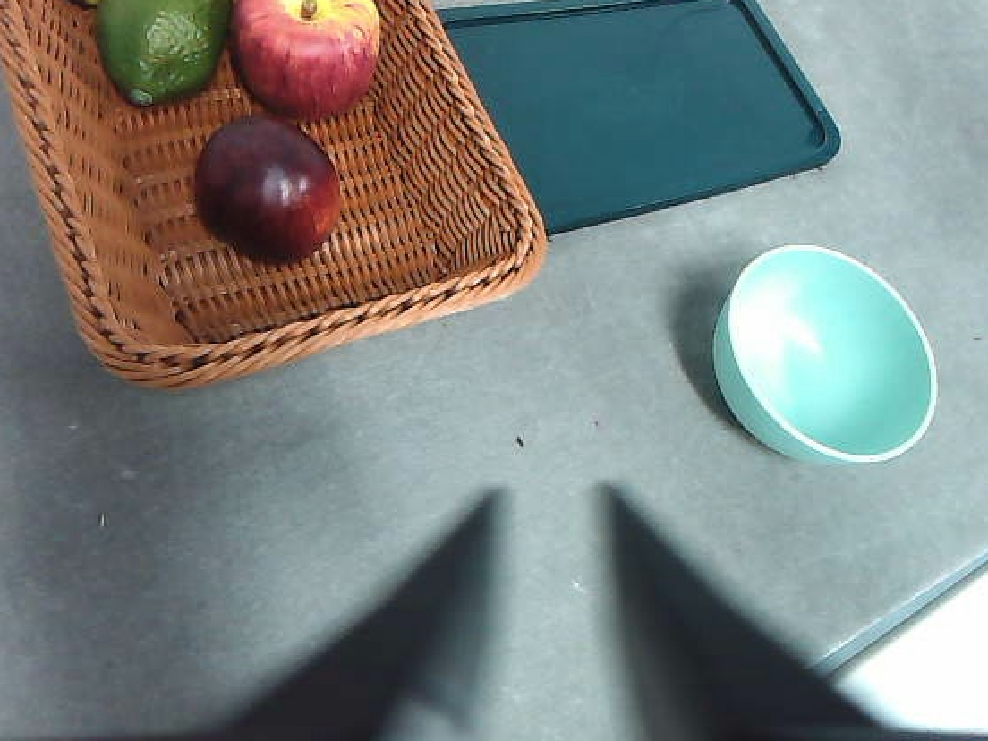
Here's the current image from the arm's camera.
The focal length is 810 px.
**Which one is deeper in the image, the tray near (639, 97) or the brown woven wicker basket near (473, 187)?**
tray

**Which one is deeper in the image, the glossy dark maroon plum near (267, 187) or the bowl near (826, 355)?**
bowl

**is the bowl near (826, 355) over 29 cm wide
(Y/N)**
N

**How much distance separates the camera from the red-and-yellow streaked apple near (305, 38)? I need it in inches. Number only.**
14.8

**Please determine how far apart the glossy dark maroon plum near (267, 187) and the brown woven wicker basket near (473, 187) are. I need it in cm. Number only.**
10.0

